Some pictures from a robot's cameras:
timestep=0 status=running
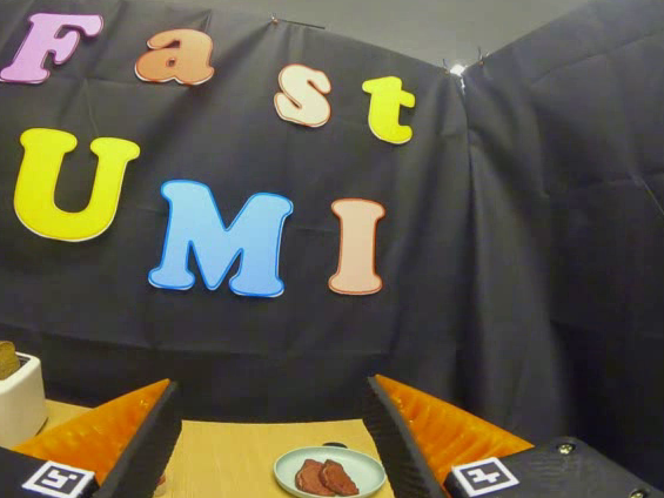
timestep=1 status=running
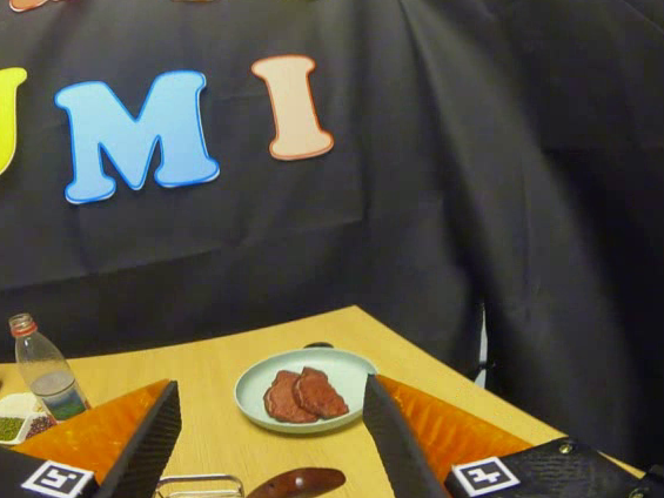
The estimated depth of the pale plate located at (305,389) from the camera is 45.3cm.
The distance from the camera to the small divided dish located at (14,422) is 35.2cm.
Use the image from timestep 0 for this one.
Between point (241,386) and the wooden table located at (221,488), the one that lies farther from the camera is point (241,386).
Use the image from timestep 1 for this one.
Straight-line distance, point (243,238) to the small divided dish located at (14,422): 60.9cm.
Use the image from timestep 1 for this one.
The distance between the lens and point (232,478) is 31.8cm.
